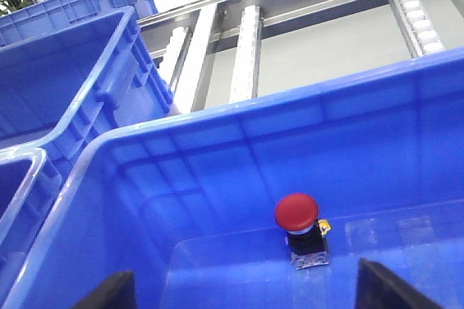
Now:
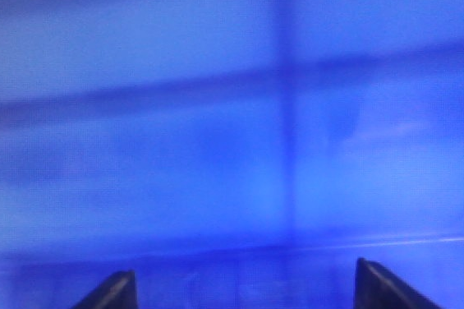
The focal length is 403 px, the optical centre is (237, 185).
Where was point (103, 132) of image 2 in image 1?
[359, 126]
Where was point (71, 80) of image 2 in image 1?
[359, 108]
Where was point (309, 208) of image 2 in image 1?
[424, 167]
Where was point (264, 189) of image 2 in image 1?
[406, 154]
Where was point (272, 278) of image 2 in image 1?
[410, 218]
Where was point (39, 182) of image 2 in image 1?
[330, 151]
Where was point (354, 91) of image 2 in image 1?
[433, 106]
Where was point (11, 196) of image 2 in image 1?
[317, 159]
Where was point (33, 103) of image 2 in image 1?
[346, 116]
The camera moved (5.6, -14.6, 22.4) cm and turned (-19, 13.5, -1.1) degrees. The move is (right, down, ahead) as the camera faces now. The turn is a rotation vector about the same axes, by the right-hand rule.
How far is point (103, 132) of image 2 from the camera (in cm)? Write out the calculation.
Same point in image 1: (359, 126)
Lens distortion: small
Corrected for the turn = (359, 126) rotated by (19, -13.5, 1.1) degrees = (270, -16)
Disparity in x = 270 - 103 = 167 px
Pixels from centre = 270 - 237 = 33 px
Depth = (focal length · move right - pixels from centre · move ahead) / disparity = (403 · 5.6 - 33 · 22.4) / 167 = (2256.8 - 739.2) / 167 = 1517.6 / 167 = 9.1 cm
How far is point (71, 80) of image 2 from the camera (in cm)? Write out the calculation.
Same point in image 1: (359, 108)
Lens distortion: small
Corrected for the turn = (359, 108) rotated by (19, -13.5, 1.1) degrees = (271, -37)
Disparity in x = 271 - 71 = 200 px
Pixels from centre = 271 - 237 = 34 px
Depth = (focal length · move right - pixels from centre · move ahead) / disparity = (403 · 5.6 - 34 · 22.4) / 200 = (2256.8 - 761.6) / 200 = 1495.2 / 200 = 7.5 cm
